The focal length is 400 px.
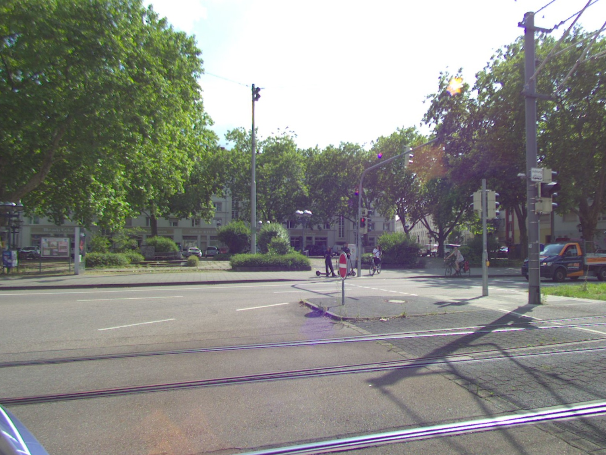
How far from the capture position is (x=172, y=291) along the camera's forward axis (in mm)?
16231

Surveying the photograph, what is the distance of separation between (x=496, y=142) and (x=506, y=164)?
250cm

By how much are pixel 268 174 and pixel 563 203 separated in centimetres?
3279

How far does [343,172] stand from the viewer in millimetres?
57125

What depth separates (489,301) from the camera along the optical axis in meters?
10.5

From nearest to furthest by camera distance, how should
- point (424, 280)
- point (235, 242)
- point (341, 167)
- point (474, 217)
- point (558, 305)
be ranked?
1. point (558, 305)
2. point (424, 280)
3. point (235, 242)
4. point (474, 217)
5. point (341, 167)

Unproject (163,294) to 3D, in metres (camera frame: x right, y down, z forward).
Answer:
(-5.10, 2.39, 14.85)

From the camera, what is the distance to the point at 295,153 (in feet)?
180

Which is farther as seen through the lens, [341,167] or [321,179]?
[321,179]

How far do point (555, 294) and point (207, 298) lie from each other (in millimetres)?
11036

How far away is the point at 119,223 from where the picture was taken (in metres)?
37.3

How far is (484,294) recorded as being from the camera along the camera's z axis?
12307mm

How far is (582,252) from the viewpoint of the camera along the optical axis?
738 inches

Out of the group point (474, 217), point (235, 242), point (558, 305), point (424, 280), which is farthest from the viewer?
point (474, 217)

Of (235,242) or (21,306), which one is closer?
(21,306)

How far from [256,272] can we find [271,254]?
7.83 feet

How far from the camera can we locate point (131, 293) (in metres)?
15.5

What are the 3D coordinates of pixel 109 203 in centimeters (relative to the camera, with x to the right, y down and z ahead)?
(-1493, -181, 3171)

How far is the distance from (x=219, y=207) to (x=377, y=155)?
104 feet

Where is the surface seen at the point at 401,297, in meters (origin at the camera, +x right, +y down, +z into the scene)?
(2.91, 2.00, 11.49)

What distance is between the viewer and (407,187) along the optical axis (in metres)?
54.9

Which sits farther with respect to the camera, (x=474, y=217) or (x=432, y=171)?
(x=474, y=217)

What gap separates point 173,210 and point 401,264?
37.9 m
